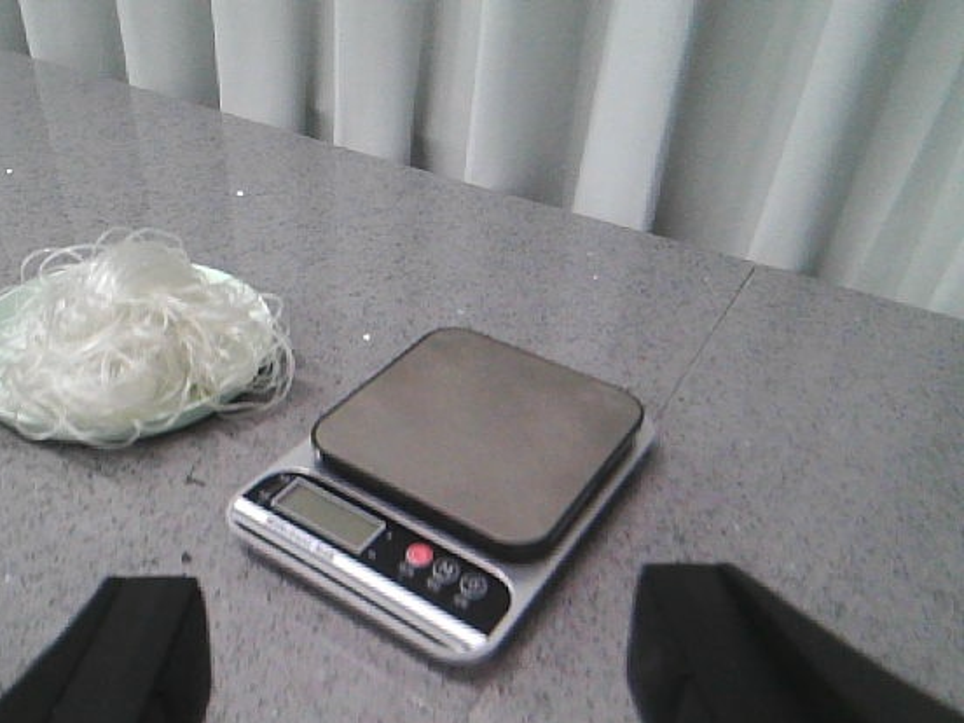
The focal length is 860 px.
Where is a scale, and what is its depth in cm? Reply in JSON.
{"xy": [437, 496], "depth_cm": 41.0}
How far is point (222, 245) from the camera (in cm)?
66.9
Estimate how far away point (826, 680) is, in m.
0.080
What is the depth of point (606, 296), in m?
0.635
